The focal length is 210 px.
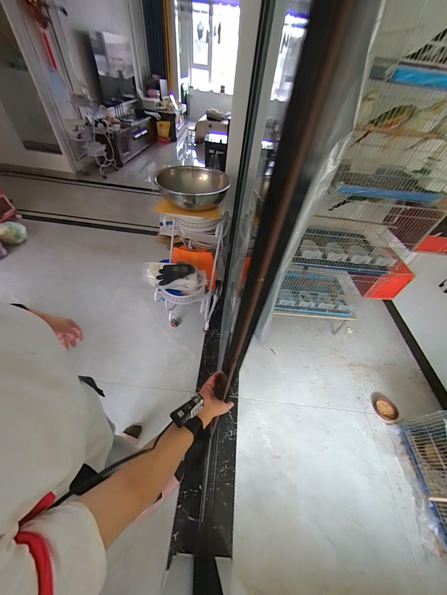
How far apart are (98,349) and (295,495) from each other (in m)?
1.357

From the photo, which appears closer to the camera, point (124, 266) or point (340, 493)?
point (340, 493)

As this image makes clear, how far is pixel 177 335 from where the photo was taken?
5.133 feet

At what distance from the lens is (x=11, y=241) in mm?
1930

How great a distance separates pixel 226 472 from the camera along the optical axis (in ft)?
3.495

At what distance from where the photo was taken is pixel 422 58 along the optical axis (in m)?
0.615

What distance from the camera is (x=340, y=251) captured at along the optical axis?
3.645ft

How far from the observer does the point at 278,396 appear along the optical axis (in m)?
1.338

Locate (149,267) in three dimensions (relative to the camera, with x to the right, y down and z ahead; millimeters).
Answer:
(-384, -156, 1088)

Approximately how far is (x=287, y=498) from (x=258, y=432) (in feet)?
0.959

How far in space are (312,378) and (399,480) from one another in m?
0.626

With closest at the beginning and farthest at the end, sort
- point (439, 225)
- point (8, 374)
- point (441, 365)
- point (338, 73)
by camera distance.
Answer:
point (8, 374), point (338, 73), point (439, 225), point (441, 365)

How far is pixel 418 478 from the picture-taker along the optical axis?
1.123 meters

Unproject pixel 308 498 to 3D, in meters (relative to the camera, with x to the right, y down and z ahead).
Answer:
(0.427, 1.011, 1.058)

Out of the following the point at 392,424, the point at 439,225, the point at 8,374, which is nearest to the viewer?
the point at 8,374

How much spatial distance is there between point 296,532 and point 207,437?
58.0cm

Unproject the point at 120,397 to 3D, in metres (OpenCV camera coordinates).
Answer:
(-0.590, 0.572, 1.199)

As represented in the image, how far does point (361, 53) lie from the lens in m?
0.516

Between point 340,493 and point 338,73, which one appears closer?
point 338,73

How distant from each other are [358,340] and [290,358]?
2.044ft

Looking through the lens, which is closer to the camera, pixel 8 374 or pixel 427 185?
pixel 8 374

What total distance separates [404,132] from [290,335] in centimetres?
126.0

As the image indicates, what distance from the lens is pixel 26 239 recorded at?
2056 mm
